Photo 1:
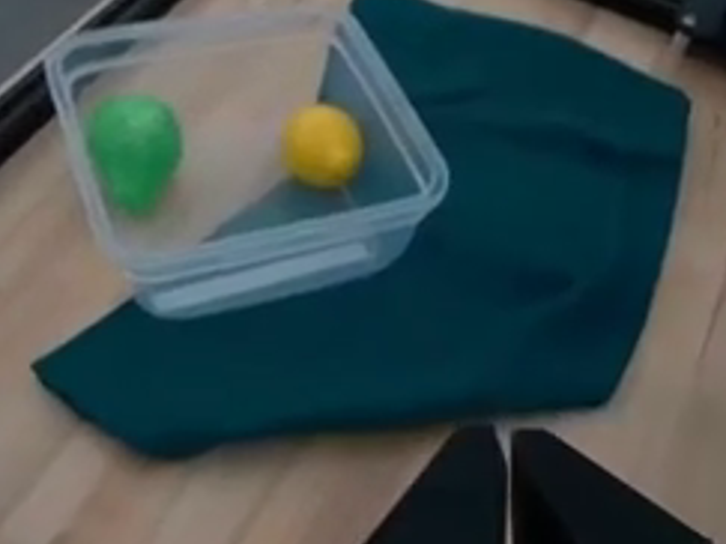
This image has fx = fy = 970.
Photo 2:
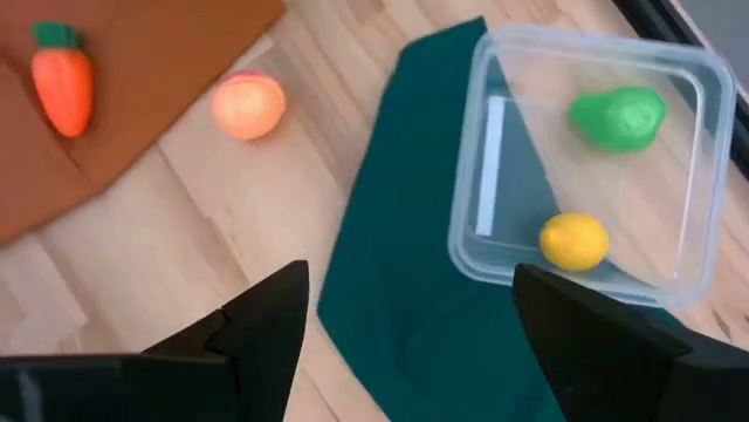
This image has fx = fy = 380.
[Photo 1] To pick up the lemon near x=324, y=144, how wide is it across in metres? About 0.044 m
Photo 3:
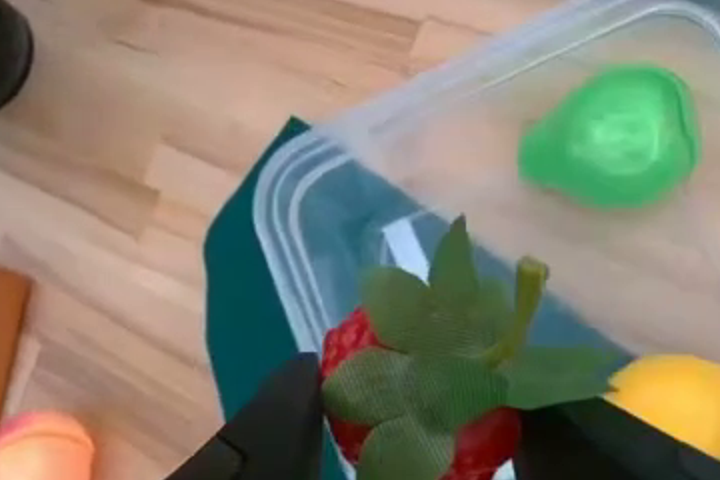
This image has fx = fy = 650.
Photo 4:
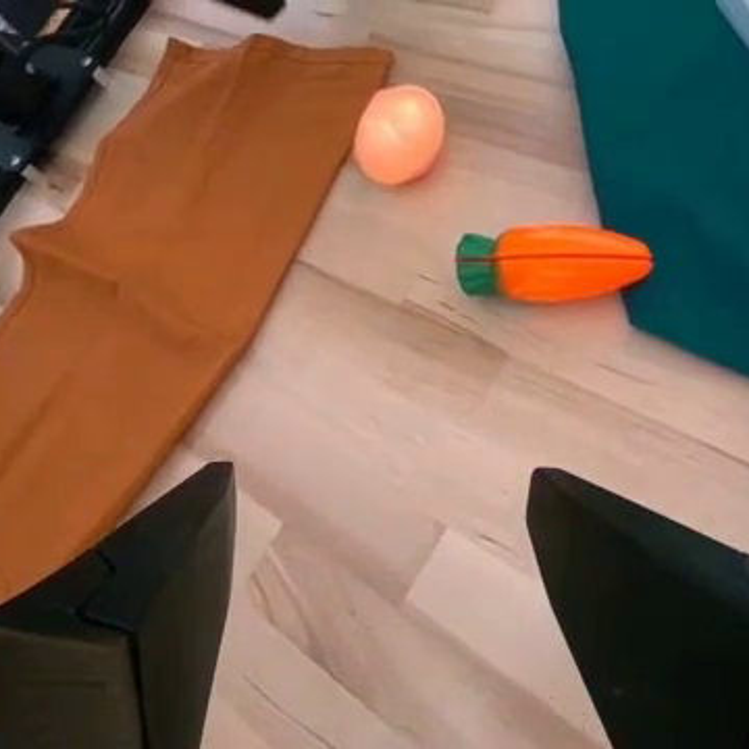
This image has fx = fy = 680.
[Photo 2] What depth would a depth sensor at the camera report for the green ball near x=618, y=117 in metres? About 0.267 m
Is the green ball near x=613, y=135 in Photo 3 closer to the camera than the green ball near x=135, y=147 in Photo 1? Yes
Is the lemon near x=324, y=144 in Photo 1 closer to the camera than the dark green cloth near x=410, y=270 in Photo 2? No
